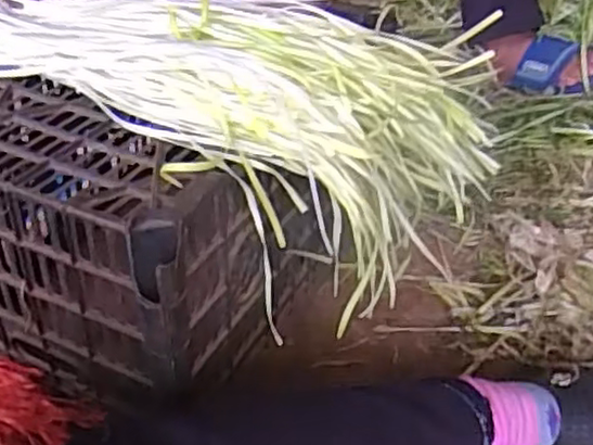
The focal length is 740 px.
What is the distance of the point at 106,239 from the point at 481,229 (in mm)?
560

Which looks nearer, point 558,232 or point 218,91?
point 218,91

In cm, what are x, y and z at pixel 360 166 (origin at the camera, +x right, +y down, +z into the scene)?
(5.6, -4.9, 65.7)

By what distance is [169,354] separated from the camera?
0.61 m

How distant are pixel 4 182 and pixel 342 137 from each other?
29.0 cm

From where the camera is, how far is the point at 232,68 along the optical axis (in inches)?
26.72

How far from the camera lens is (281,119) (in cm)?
65.0

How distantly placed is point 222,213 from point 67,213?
0.426ft

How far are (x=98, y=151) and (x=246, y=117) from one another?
13.8 cm

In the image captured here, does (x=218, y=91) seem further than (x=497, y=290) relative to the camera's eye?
No

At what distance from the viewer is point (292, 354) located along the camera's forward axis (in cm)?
84.1

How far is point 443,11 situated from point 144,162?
2.855 feet

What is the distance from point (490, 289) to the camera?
916 mm

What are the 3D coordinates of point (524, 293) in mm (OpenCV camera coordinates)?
(269, 84, 897)

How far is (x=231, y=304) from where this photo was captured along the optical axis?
705 mm

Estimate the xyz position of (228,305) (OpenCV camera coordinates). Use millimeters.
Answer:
(-65, 78, 696)

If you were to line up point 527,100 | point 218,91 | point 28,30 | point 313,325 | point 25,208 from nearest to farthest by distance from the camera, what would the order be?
point 25,208
point 218,91
point 28,30
point 313,325
point 527,100

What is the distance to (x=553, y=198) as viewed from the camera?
0.96 metres

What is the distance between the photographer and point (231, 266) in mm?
680

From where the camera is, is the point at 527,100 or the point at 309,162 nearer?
the point at 309,162

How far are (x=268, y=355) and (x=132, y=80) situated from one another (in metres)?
0.34

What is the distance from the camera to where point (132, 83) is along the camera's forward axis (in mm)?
705

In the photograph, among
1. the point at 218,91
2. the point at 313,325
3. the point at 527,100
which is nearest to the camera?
the point at 218,91
